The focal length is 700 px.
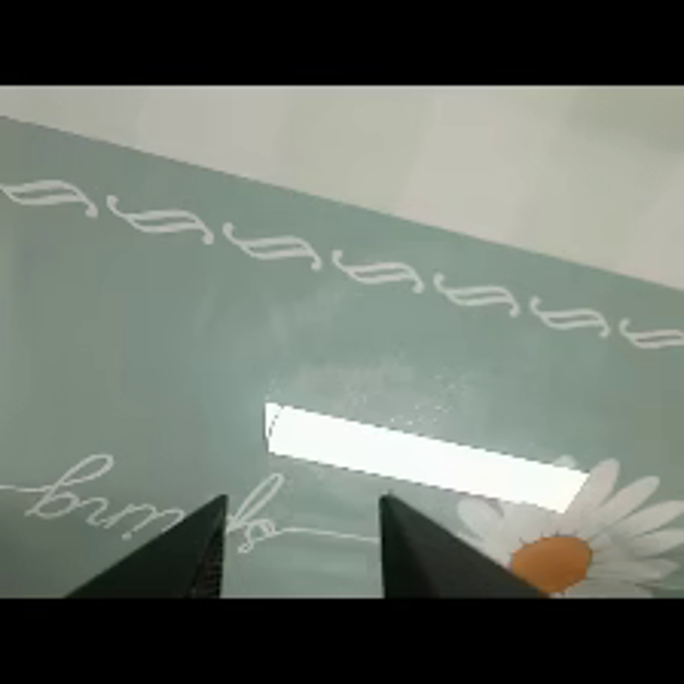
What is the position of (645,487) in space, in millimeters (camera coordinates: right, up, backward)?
(154, -47, -311)

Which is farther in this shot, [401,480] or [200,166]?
[401,480]

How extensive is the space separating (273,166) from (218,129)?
0.020 metres

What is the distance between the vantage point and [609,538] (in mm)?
328

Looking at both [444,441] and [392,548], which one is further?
[444,441]

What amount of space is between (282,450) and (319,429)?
0.058 feet

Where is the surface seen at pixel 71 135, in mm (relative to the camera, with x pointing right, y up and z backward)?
(-65, 71, -203)

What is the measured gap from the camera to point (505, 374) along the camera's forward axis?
0.267 m

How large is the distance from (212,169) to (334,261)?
0.050 metres

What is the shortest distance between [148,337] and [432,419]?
0.115 meters

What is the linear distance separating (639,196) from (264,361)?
0.137m

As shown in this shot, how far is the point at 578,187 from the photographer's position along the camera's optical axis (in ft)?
0.736

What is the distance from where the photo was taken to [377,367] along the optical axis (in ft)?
0.855

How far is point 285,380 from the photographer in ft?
0.855

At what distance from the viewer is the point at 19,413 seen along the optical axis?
0.260 meters

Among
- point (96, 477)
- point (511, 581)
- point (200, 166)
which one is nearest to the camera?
point (511, 581)

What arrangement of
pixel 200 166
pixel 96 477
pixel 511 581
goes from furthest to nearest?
1. pixel 96 477
2. pixel 200 166
3. pixel 511 581

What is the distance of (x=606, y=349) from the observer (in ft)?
0.865

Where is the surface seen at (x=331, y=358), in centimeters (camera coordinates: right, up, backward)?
(1.3, 0.8, -25.7)

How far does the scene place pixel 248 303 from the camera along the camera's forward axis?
0.788 ft

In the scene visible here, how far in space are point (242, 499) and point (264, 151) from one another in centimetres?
14.6

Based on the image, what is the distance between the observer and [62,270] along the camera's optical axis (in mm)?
227

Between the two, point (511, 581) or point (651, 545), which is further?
point (651, 545)
